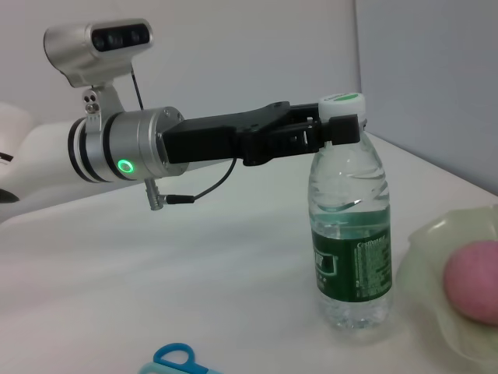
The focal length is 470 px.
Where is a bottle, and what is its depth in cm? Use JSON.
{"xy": [349, 234], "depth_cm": 33.0}
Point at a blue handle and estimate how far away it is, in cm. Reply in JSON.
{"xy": [175, 360], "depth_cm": 38.7}
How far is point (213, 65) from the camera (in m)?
0.715
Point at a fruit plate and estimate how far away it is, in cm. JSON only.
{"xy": [436, 258], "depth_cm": 39.9}
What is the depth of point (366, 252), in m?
0.334
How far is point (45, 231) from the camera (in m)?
0.635
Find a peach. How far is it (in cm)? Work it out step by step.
Position in the image: (472, 280)
Endpoints: (470, 244), (470, 319)
Apparent span = 319 − 244 = 75 px
Actual span ≈ 5.7 cm
Distance from the camera = focal length × actual span ÷ apparent span = 470 × 5.7 ÷ 75 = 35.7 cm
